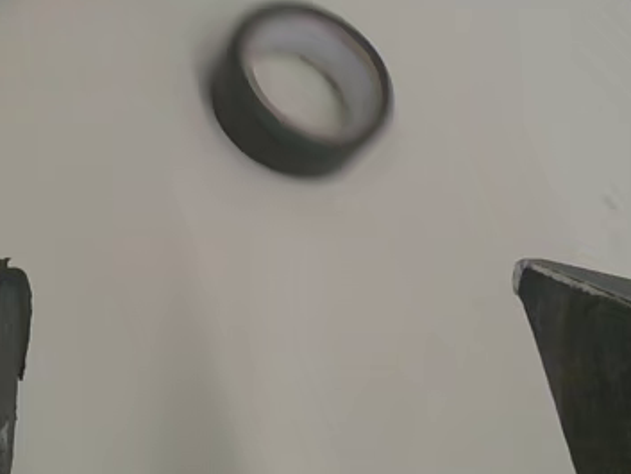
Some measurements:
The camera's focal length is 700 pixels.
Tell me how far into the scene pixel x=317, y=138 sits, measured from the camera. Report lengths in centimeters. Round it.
19 cm
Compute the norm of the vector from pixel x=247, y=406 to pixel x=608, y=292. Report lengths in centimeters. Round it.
10 cm
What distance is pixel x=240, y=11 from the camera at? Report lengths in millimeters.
209 mm
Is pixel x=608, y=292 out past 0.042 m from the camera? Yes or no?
Yes
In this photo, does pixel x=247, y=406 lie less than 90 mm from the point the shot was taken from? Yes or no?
No
